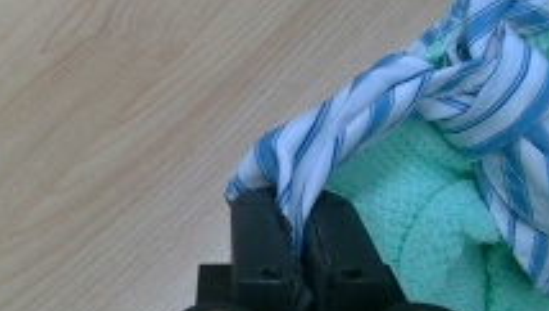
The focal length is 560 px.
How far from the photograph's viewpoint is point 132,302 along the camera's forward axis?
0.614 feet

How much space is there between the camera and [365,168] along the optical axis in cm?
10.5

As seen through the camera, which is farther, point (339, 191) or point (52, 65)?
point (52, 65)

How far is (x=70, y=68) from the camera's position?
223 millimetres

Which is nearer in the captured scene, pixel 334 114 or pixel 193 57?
pixel 334 114

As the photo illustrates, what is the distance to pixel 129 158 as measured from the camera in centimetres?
20.8

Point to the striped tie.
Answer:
[509,111]

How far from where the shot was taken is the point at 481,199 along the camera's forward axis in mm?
112

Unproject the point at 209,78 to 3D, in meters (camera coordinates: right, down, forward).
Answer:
(-0.026, -0.030, 0.220)

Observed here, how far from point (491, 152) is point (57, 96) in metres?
0.171

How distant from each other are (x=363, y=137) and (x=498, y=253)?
52 mm

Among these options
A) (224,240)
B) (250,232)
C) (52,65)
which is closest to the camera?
(250,232)

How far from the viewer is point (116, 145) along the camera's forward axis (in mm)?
210

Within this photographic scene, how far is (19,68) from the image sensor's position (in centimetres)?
22.4

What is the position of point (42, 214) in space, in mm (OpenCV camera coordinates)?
(-86, 22, 200)

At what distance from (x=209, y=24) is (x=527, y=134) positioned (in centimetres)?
15.4

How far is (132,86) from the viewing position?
220 millimetres

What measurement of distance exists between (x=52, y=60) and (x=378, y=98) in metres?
0.172
